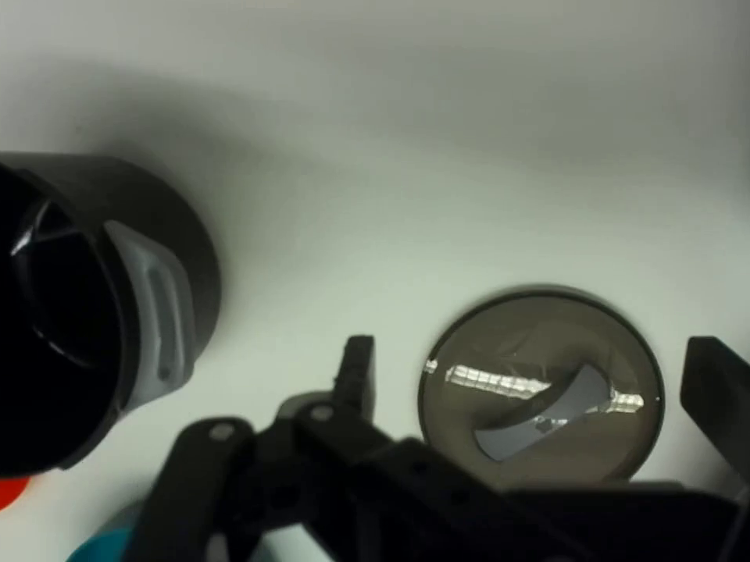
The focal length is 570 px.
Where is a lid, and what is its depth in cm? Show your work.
Location: (543, 387)
Edges: (420, 393), (661, 384)
Apparent span = √((661 − 420)² + (393 − 384)²) = 241 px
Physical span ≈ 11.0 cm
Distance = focal length × physical span / apparent span = 570 × 11.0 / 241 = 26.0 cm
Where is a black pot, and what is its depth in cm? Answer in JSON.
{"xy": [67, 275], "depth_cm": 26.4}
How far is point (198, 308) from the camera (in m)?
0.221
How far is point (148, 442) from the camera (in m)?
0.293
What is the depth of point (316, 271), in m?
0.265
